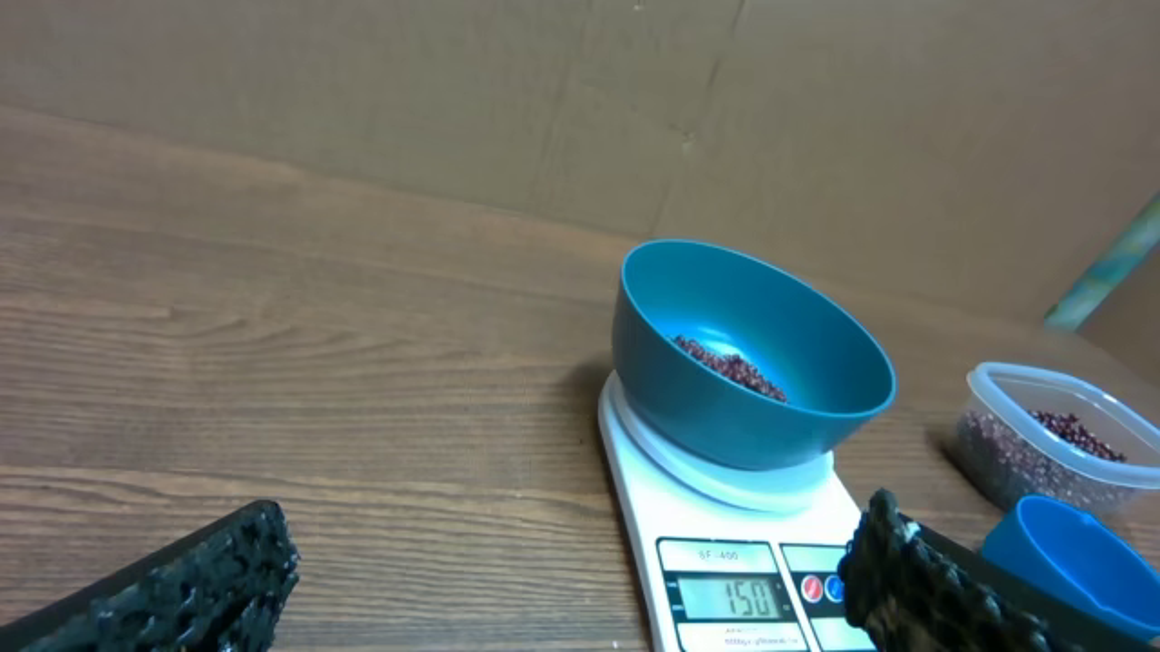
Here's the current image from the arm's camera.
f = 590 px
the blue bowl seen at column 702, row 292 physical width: 14 centimeters
